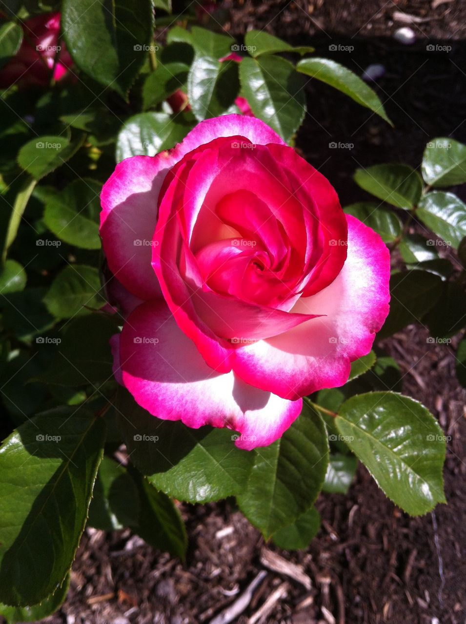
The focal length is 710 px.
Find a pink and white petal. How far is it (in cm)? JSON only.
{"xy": [330, 331], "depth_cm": 23.4}
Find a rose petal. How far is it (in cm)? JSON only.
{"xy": [193, 382], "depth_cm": 22.8}
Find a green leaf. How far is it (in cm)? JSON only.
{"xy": [287, 475], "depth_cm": 30.0}
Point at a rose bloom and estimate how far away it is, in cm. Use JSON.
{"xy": [238, 280], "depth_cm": 21.7}
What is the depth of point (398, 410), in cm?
31.4
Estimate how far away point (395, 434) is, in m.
0.313
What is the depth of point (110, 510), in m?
0.368
